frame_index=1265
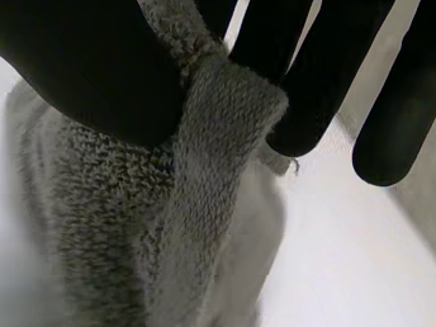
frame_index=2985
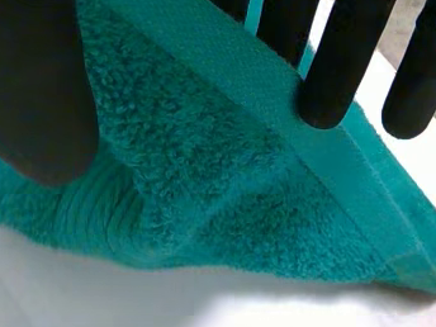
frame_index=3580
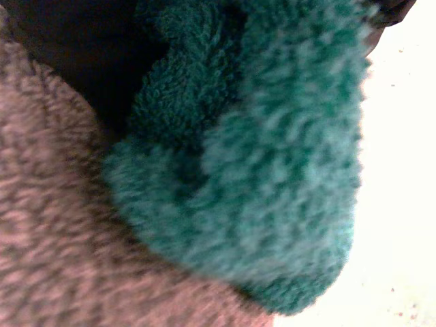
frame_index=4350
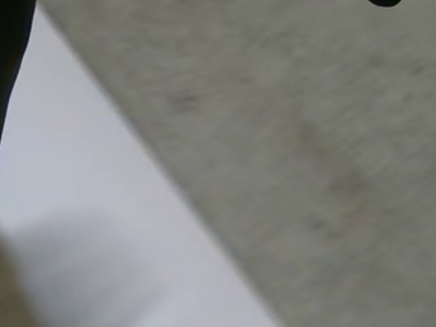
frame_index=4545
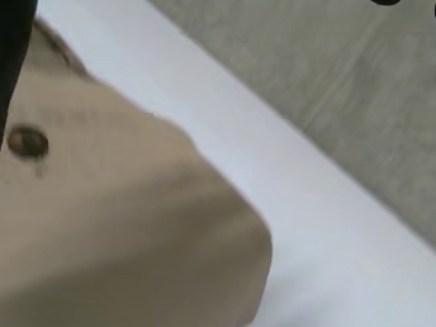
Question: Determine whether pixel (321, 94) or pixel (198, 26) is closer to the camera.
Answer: pixel (321, 94)

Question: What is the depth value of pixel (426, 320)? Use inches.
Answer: 16.3 in

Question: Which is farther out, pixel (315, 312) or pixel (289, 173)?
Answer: pixel (289, 173)

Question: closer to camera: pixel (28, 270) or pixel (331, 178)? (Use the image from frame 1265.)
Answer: pixel (28, 270)

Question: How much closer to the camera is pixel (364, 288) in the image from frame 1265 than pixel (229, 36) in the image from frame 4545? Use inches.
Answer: 9.3 in

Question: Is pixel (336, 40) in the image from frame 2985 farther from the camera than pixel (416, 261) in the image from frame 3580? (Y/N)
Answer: N

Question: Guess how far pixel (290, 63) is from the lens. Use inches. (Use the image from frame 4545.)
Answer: 25.6 in

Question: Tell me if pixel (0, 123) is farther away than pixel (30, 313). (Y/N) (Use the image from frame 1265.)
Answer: Y

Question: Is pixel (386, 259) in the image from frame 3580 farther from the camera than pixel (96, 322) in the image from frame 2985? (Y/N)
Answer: Y

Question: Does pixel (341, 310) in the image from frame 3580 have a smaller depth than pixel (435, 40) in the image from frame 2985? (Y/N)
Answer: N

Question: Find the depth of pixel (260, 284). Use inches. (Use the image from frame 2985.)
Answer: 8.7 in

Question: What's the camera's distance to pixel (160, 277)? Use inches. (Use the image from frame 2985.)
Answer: 7.5 in

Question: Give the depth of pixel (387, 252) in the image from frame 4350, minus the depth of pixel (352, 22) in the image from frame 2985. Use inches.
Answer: 16.1 in

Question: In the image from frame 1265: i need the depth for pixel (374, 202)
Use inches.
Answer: 24.8 in

